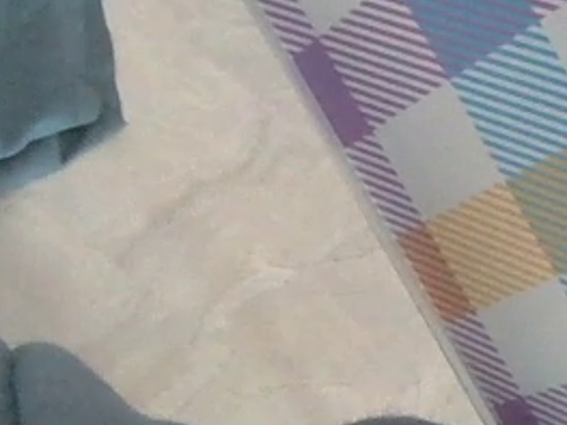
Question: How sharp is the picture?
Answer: The picture is rather soft and grainy, with little fine detail.

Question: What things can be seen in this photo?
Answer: A beige veined surface, a colourful checked and striped item, a blue-grey fabric-like item, and dark grey rounded shapes at the bottom edge.

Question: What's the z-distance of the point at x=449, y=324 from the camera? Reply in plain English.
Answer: From where the picture was taken, the point at x=449, y=324 is about 72.7 centimeters away.

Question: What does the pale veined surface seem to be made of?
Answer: Marble or marble-look tile

